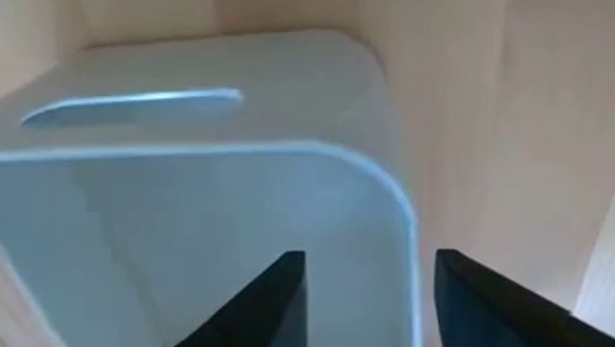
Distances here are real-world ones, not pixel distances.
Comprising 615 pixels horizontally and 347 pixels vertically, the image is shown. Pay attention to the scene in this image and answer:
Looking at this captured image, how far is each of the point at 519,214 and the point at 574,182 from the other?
0.02 m

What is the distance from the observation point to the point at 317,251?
23.0cm

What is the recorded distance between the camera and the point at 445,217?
21.7 cm

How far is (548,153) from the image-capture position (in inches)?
7.66

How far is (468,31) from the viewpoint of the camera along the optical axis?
0.17m

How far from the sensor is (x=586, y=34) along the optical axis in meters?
0.17

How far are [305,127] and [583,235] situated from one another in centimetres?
16.0

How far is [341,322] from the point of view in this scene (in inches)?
10.07

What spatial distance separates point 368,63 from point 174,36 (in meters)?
0.07

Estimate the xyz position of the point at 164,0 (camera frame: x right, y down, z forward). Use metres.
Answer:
(-0.048, -0.058, 0.175)

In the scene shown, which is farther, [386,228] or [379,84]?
[386,228]

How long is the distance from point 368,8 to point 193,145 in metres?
0.09

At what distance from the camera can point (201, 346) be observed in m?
0.07

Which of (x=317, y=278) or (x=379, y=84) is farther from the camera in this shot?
(x=317, y=278)

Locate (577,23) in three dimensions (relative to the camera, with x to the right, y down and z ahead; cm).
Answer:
(8.6, -4.8, 16.5)

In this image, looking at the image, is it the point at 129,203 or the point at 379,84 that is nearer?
the point at 379,84

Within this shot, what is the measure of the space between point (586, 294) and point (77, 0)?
244mm

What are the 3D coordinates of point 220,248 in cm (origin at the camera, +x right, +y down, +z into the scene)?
(-3.9, 3.4, 23.5)

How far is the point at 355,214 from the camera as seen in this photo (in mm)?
215

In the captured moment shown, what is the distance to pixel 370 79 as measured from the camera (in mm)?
154

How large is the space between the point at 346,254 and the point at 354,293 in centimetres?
2.5
